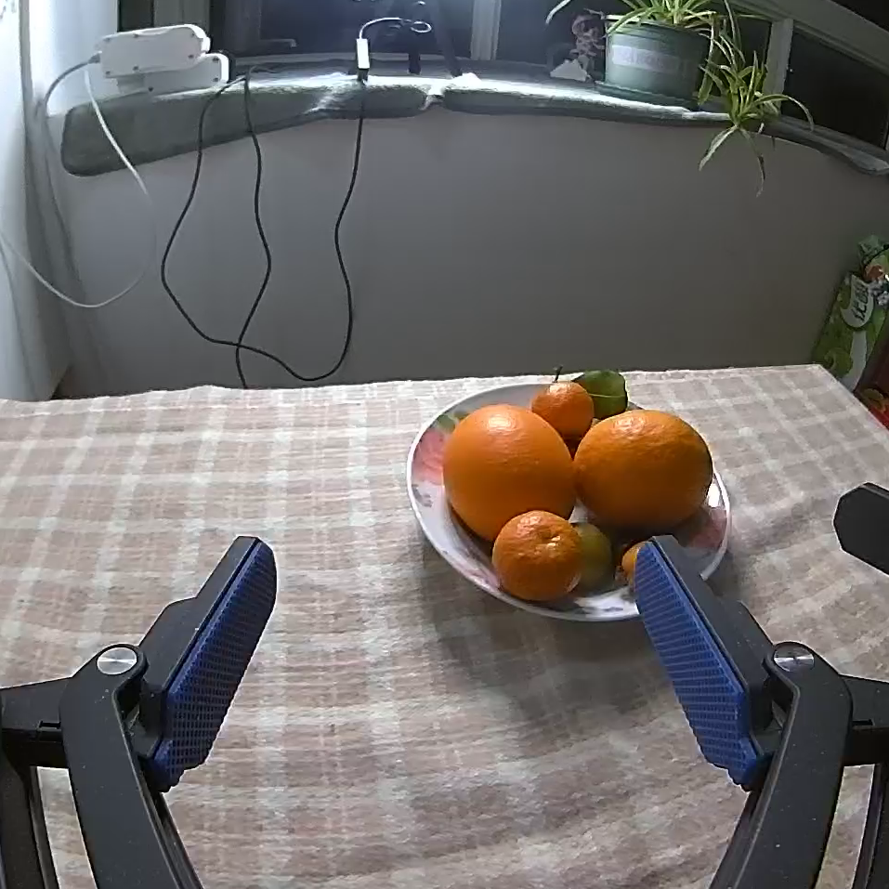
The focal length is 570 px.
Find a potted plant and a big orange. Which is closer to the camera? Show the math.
Potted plant: at (660, 45), depth ≈ 60.1 cm
Big orange: at (504, 464), depth ≈ 26.3 cm
Depths: 26.3 < 60.1
Closer to the camera: big orange
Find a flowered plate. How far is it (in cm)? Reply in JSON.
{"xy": [706, 530], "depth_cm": 27.9}
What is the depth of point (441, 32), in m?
0.626
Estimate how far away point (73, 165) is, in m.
0.493
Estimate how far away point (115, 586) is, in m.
0.250
